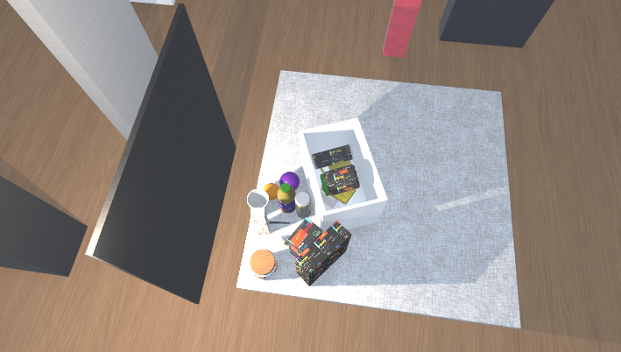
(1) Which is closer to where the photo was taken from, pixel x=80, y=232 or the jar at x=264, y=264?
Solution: the jar at x=264, y=264
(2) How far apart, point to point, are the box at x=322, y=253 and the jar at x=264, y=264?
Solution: 0.21 metres
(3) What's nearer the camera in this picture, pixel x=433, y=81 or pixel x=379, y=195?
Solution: pixel x=379, y=195
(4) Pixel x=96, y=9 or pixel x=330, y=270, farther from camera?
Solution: pixel x=96, y=9
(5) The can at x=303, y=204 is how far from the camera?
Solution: 1.28 metres
